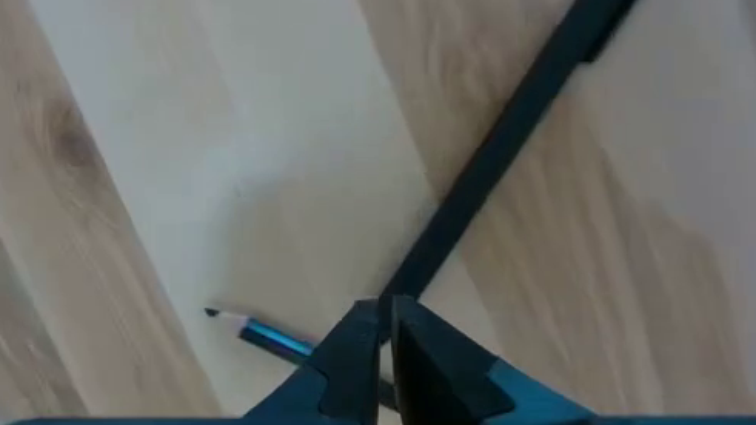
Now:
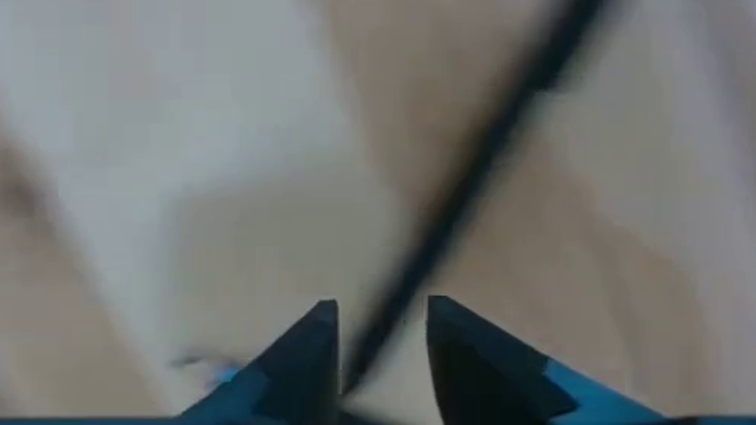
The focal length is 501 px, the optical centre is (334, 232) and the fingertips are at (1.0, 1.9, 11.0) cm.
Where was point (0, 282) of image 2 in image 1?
[52, 230]
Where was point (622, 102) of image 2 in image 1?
[651, 73]
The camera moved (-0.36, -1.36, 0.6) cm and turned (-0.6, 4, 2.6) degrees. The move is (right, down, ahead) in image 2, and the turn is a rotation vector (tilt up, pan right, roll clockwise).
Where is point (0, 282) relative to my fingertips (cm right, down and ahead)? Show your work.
In image 1: (52, 230)
Lens distortion: small
Without the rotation = (52, 230) rotated by (0.6, -4, -2.6) degrees = (4, 239)
Shift in y = 239 - 282 = -43 px
Pixels from centre = 239 - 232 = 7 px
Depth = (focal length * move down - pixels from centre * move ahead) / shift = (501 * (-1.36) - 7 * 0.6) / (-43) = (-681.36 - 4.2) / (-43) = -685.56 / (-43) = 15.9 cm
Right of the camera = (x - centre x) * depth / focal length = (0 - 334) * 15.9 / 501 = -10.6 cm
Down from the camera = (y - centre y) * depth / focal length = (282 - 232) * 15.9 / 501 = 1.6 cm
From the fingertips = (right, down, depth) - fingertips = (-10.6, 1.6, 15.9) - (1.0, 1.9, 11.0) = (-11.6, -0.3, 4.9) cm
Between the fingers? no
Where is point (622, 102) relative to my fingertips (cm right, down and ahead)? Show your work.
In image 1: (651, 73)
Lens distortion: small
Without the rotation = (651, 73) rotated by (0.6, -4, -2.6) degrees = (598, 61)
Shift in y = 61 - 102 = -41 px
Pixels from centre = 61 - 232 = -171 px
Depth = (focal length * move down - pixels from centre * move ahead) / shift = (501 * (-1.36) - (-171) * 0.6) / (-41) = (-681.36 - (-102.6)) / (-41) = -578.76 / (-41) = 14.1 cm
Right of the camera = (x - centre x) * depth / focal length = (622 - 334) * 14.1 / 501 = 8.1 cm
Down from the camera = (y - centre y) * depth / focal length = (102 - 232) * 14.1 / 501 = -3.7 cm
From the fingertips = (right, down, depth) - fingertips = (8.1, -3.7, 14.1) - (1.0, 1.9, 11.0) = (7.1, -5.6, 3.1) cm
Between the fingers? no
